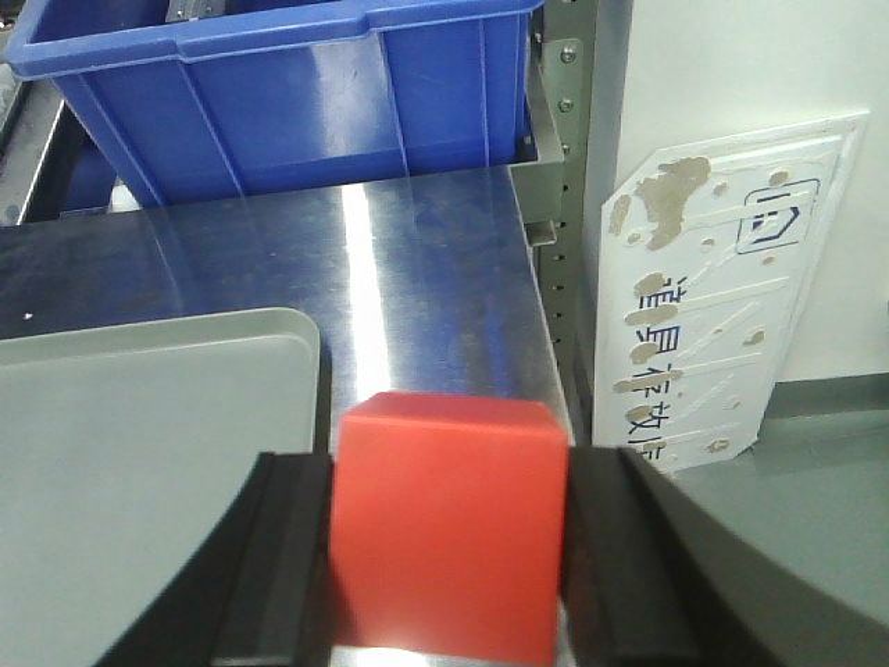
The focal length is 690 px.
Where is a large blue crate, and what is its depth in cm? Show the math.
Position in the image: (272, 96)
Opposite edges: (70, 102), (522, 102)
Apparent span = 522 − 70 = 452 px
Actual span ≈ 31.5 cm
Distance from the camera = focal length × actual span ÷ apparent span = 690 × 31.5 ÷ 452 = 48.1 cm
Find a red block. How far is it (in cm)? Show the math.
Position in the image: (449, 482)
Opposite edges: (332, 519), (561, 535)
Apparent span = √((561 − 332)² + (535 − 519)²) = 230 px
Actual span ≈ 3.2 cm
Distance from the camera = focal length × actual span ÷ apparent span = 690 × 3.2 ÷ 230 = 9.6 cm
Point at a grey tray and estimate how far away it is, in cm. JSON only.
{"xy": [136, 427], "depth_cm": 39.0}
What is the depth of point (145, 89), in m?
0.470
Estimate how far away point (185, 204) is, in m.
0.539
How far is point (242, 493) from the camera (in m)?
0.100
